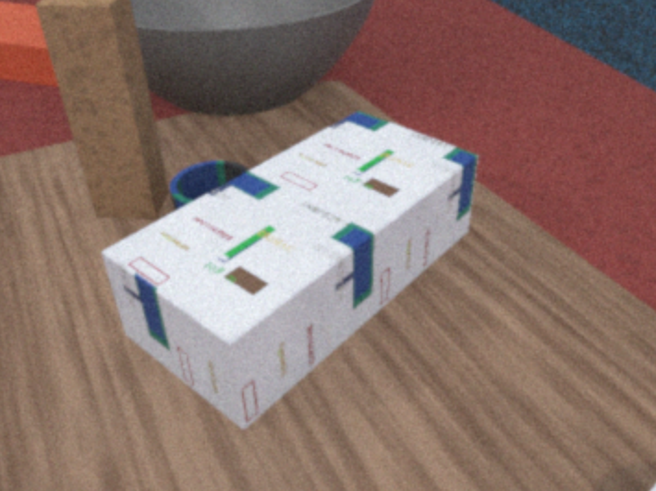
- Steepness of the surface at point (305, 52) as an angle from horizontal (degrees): 64 degrees
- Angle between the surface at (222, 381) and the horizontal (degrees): 90 degrees
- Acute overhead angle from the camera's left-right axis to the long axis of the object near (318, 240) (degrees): 49 degrees
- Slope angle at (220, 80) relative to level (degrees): 57 degrees
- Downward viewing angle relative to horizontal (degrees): 38 degrees
